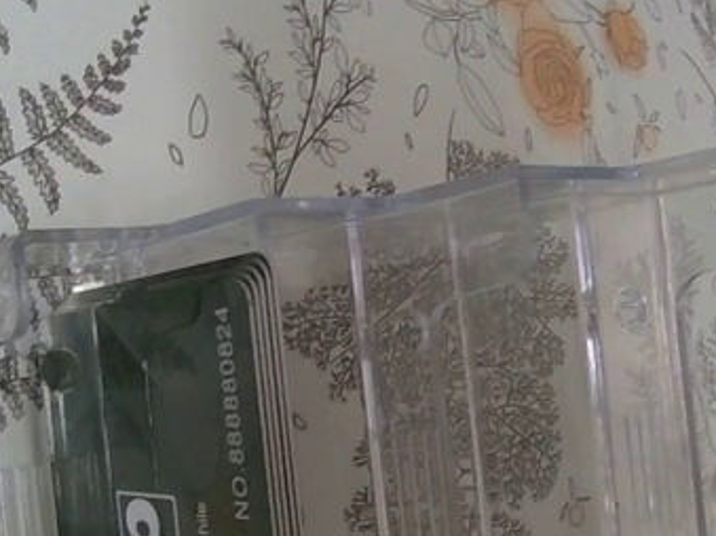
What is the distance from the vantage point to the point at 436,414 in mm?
188

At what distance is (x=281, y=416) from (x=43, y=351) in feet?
0.181

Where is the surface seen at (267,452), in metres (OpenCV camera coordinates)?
(-0.011, 0.023, 0.101)

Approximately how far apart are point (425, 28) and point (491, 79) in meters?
0.023

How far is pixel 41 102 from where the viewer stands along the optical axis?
144 millimetres

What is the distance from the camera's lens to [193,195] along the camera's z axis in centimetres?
15.9

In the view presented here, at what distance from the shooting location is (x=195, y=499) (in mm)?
108

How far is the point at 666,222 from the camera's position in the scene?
25.4cm

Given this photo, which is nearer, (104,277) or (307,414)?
(104,277)

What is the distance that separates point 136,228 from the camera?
0.151m

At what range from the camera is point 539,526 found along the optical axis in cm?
20.5

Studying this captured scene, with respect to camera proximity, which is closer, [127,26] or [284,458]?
[284,458]

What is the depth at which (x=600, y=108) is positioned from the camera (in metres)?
0.241

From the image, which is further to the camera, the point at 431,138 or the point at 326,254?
the point at 431,138

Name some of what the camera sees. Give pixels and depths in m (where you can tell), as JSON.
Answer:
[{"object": "clear plastic box", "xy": [672, 357]}, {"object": "dark card", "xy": [155, 463], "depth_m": 0.113}]

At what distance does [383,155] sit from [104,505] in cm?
10.1

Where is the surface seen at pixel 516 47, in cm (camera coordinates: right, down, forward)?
(4.1, -5.7, 22.2)

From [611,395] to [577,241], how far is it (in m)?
0.044
